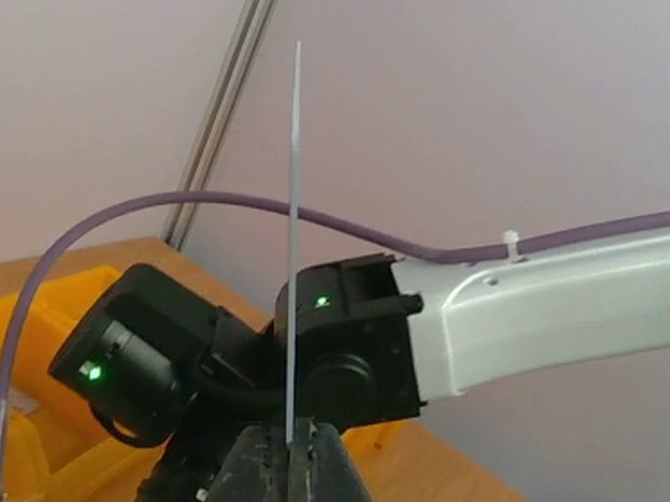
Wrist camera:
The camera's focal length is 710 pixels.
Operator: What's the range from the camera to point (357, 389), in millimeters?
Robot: roughly 306 millimeters
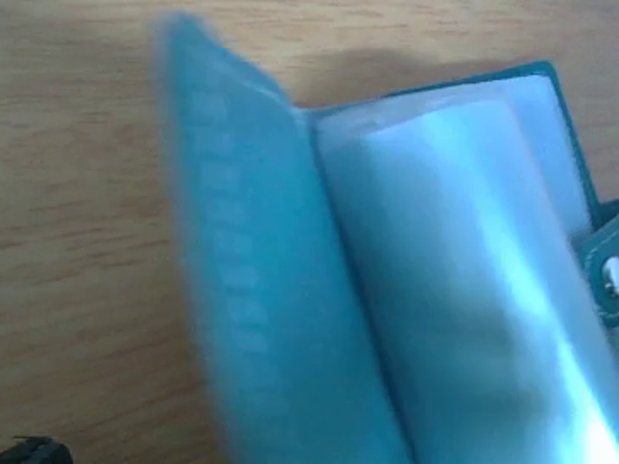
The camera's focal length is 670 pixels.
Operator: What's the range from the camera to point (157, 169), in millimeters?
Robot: roughly 118 millimeters
